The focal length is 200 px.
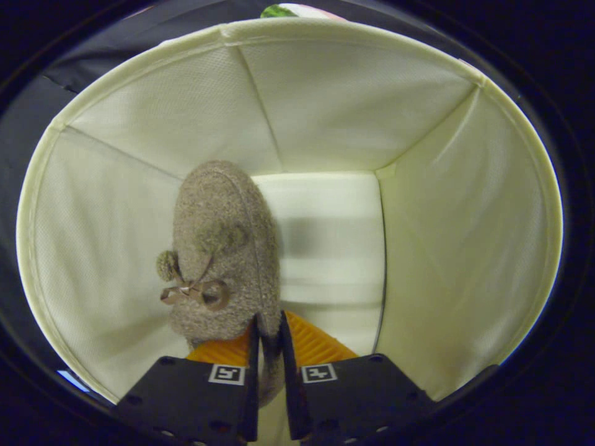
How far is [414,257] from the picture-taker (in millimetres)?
122

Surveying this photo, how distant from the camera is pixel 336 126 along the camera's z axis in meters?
0.098

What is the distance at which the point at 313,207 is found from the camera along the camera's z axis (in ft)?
0.569

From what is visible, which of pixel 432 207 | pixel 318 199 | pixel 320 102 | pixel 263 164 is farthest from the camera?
pixel 318 199

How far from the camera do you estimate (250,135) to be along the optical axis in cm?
10.6

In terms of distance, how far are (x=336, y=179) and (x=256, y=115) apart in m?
0.108

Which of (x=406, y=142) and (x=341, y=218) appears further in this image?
(x=341, y=218)

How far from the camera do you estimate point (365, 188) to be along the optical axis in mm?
176

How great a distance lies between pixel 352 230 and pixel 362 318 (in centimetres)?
9.5

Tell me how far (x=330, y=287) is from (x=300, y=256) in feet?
0.135

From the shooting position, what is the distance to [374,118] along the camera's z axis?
0.281ft

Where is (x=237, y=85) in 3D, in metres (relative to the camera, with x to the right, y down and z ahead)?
(-0.022, -0.065, 0.060)

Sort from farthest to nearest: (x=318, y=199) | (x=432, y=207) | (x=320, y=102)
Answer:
(x=318, y=199)
(x=432, y=207)
(x=320, y=102)

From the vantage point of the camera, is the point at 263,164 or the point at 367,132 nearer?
the point at 367,132

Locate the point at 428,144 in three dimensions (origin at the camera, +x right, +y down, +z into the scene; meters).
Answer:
(0.079, -0.052, 0.089)

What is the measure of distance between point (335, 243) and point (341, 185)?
5.9 cm

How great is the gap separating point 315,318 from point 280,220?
105mm

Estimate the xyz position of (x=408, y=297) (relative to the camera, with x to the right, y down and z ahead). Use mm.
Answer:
(88, 63, 126)

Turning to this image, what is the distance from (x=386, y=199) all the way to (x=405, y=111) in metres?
0.100

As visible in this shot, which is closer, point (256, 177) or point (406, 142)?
point (406, 142)

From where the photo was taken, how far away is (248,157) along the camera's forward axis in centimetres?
13.7

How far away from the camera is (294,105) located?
0.079 metres

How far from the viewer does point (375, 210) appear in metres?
0.173
